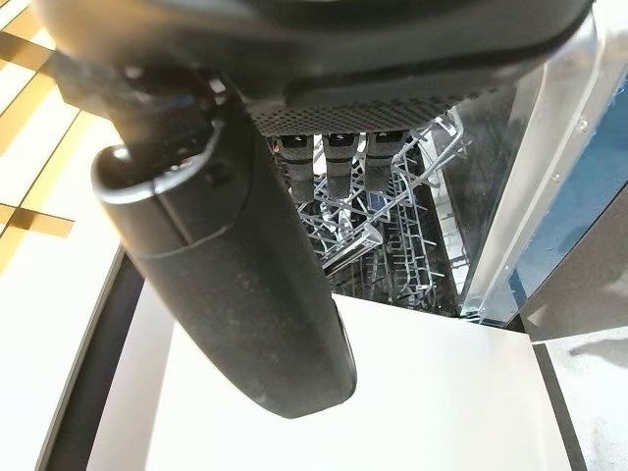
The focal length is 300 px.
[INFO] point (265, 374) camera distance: 7.7 cm
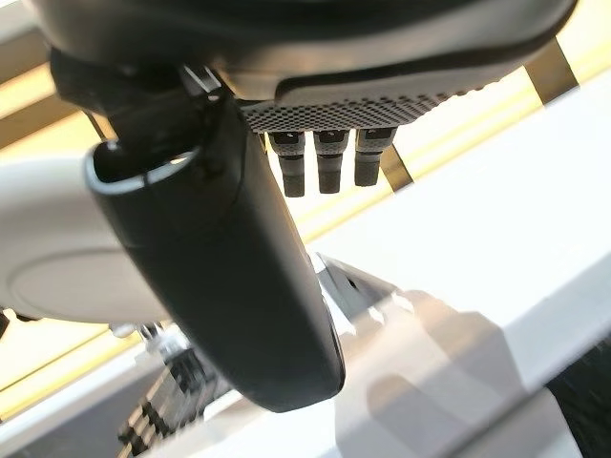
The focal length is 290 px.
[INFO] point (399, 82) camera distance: 5.6 cm
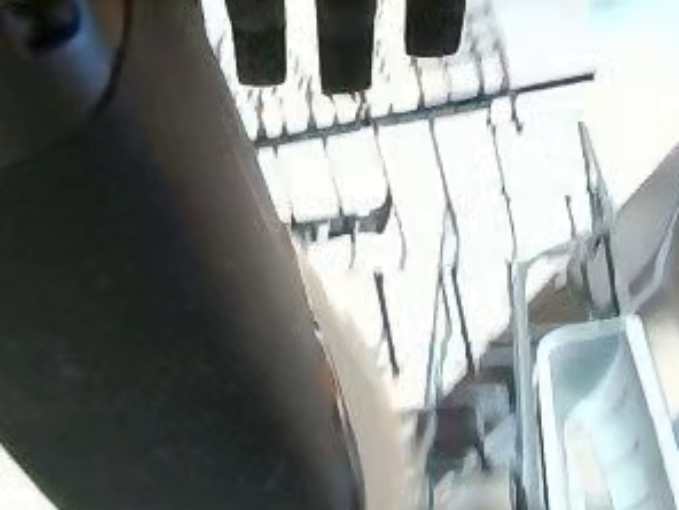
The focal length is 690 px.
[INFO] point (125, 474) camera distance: 7.3 cm
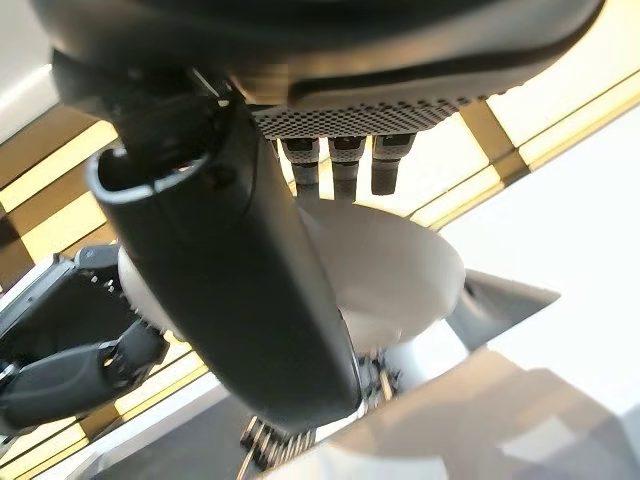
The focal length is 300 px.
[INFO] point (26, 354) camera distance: 18.5 cm
